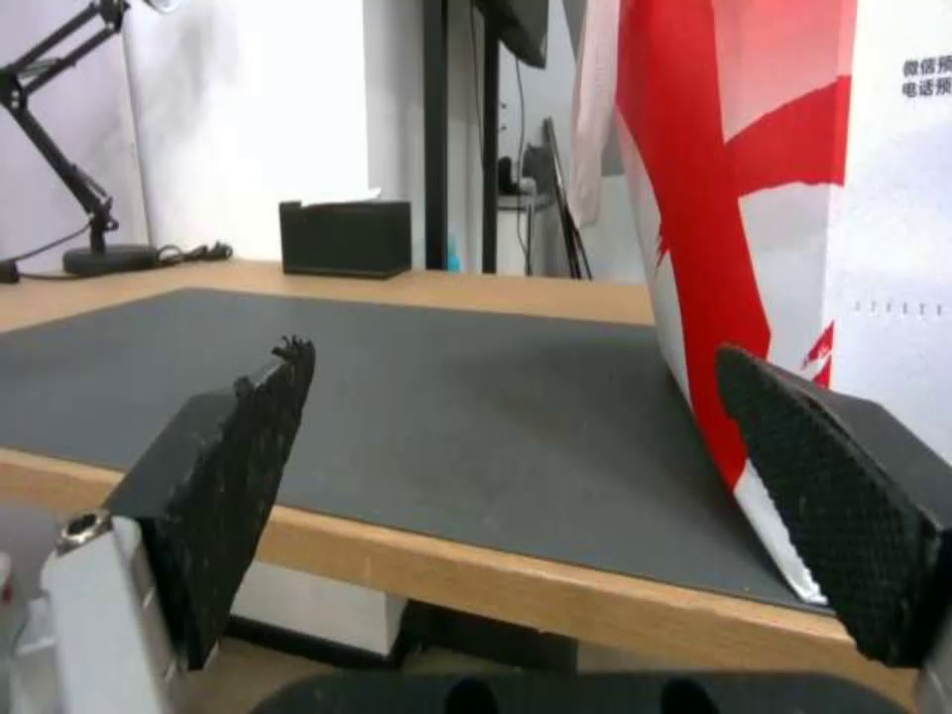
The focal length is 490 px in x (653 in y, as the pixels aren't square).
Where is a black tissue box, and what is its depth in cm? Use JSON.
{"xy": [345, 238], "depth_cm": 82.3}
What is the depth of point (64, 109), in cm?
101.2
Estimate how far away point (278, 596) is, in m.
1.196
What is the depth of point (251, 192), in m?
0.995
